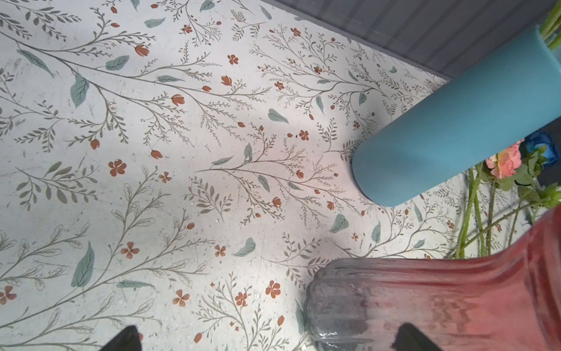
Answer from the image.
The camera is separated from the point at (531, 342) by 11.2 centimetres.
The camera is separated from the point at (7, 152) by 22.0 centimetres.
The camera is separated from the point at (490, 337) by 13.4 centimetres.
